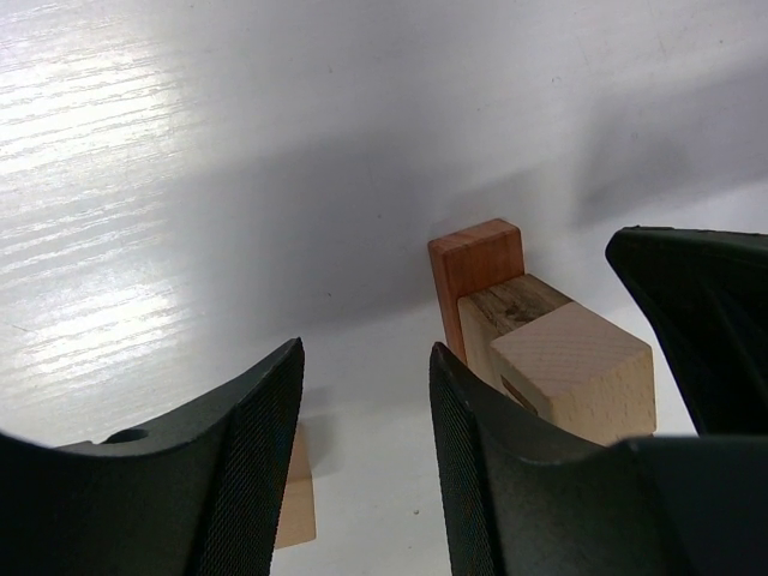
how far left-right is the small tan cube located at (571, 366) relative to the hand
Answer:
2.1 inches to the right.
